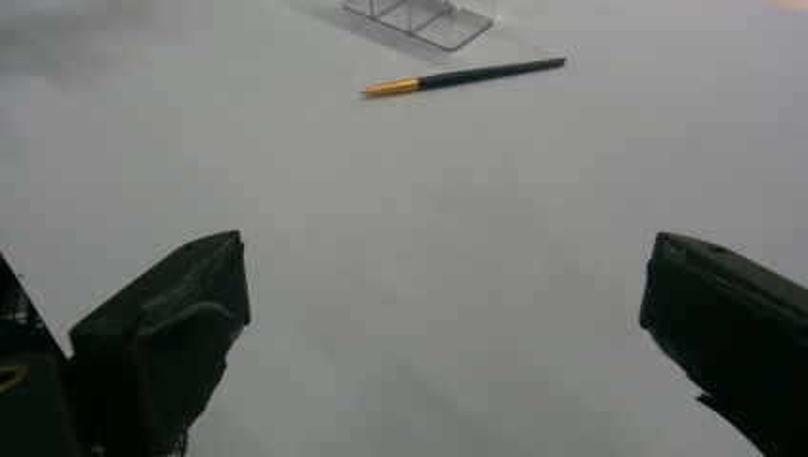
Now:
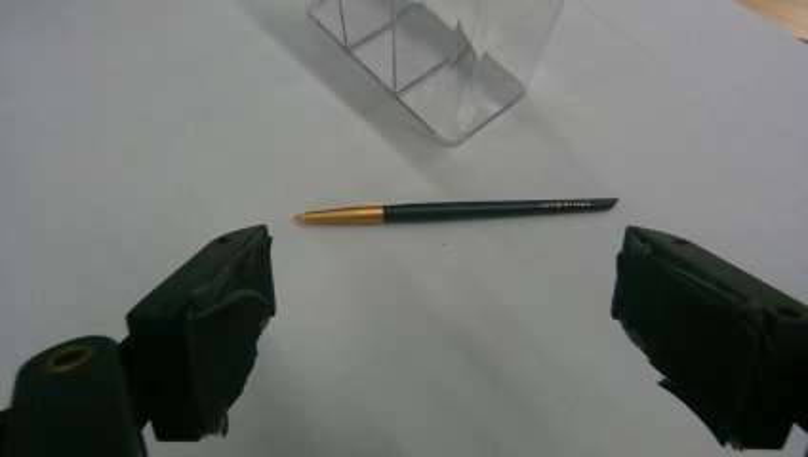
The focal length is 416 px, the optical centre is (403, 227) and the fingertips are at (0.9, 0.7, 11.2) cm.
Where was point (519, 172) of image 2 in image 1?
[499, 58]
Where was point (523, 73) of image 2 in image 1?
[488, 13]
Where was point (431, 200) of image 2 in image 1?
[449, 72]
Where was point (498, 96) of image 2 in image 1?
[476, 26]
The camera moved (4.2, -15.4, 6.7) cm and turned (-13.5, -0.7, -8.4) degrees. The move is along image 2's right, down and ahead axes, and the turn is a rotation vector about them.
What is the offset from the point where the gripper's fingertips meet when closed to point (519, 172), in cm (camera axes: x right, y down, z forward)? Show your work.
Match in image 1: (499, 58)
Lens distortion: small
With the camera's turn undone = (499, 58) rotated by (13.5, 0.7, 8.4) degrees = (552, -52)
Parallax in y = -52 - 172 = -224 px
Pixels from centre = -52 - 227 = -279 px
Depth = (focal length * move down - pixels from centre * move ahead) / parallax = (416 * (-15.4) - (-279) * 6.7) / (-224) = (-6406.4 - (-1869.3)) / (-224) = -4537.1 / (-224) = 20.3 cm
Right of the camera = (x - centre x) * depth / focal length = (519 - 403) * 20.3 / 416 = 5.7 cm
Down from the camera = (y - centre y) * depth / focal length = (172 - 227) * 20.3 / 416 = -2.7 cm
From the fingertips = (right, down, depth) - fingertips = (5.7, -2.7, 20.3) - (0.9, 0.7, 11.2) = (4.8, -3.4, 9.1) cm
Between the fingers? no
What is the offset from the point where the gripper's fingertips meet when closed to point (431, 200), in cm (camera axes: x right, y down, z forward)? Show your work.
Match in image 1: (449, 72)
Lens distortion: small
With the camera's turn undone = (449, 72) rotated by (13.5, 0.7, 8.4) degrees = (493, -42)
Parallax in y = -42 - 200 = -242 px
Pixels from centre = -42 - 227 = -269 px
Depth = (focal length * move down - pixels from centre * move ahead) / parallax = (416 * (-15.4) - (-269) * 6.7) / (-242) = (-6406.4 - (-1802.3)) / (-242) = -4604.1 / (-242) = 19.0 cm
Right of the camera = (x - centre x) * depth / focal length = (431 - 403) * 19.0 / 416 = 1.3 cm
Down from the camera = (y - centre y) * depth / focal length = (200 - 227) * 19.0 / 416 = -1.2 cm
From the fingertips = (right, down, depth) - fingertips = (1.3, -1.2, 19.0) - (0.9, 0.7, 11.2) = (0.4, -1.9, 7.8) cm
Between the fingers? no
